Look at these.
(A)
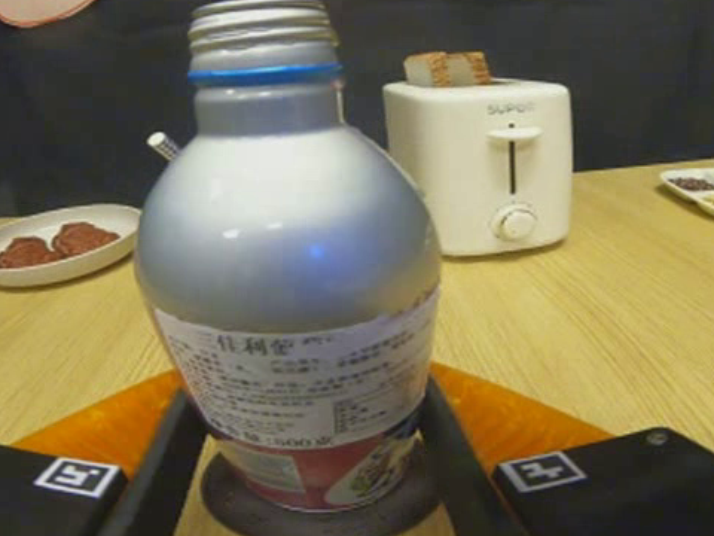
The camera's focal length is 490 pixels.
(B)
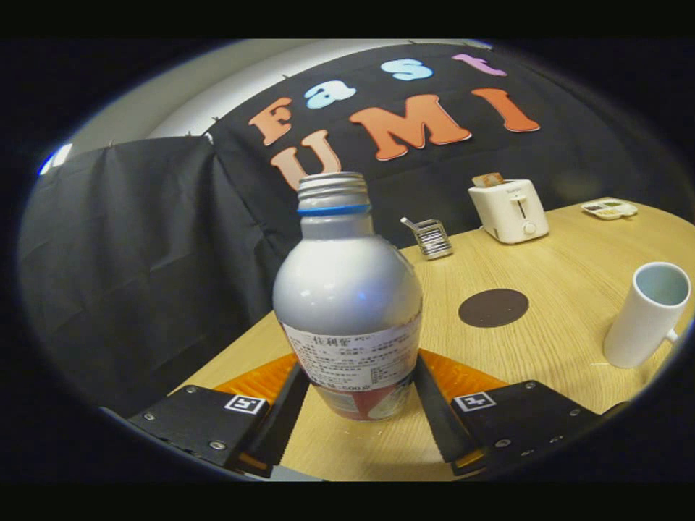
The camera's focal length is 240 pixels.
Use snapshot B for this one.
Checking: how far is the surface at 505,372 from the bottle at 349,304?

It comes to 18.0 cm.

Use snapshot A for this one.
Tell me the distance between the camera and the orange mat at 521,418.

About 11.3 cm.

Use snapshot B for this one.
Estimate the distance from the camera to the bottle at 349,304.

8.2 cm, roughly.

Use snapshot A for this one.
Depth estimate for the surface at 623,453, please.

Its depth is about 8.3 cm.

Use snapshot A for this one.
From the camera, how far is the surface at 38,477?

Looks like 7.1 cm.

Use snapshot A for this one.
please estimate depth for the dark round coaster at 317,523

That's 14.3 cm.

